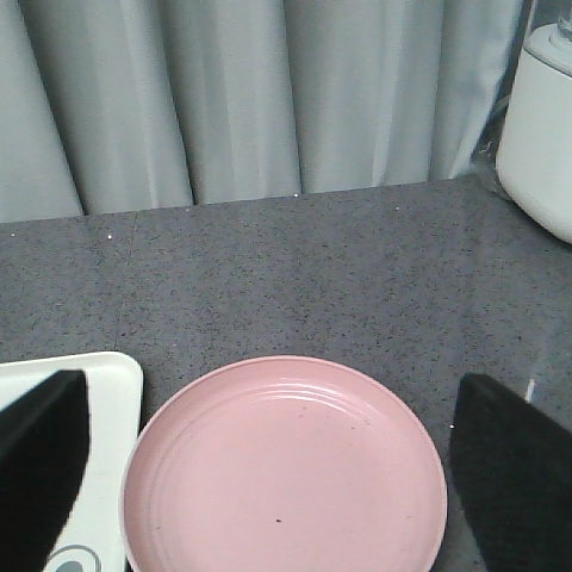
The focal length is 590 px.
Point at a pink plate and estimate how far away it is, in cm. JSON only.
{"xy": [283, 464], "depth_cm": 40.0}
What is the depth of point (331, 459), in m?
0.40
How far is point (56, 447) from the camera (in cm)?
10.3
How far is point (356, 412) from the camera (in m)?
0.42
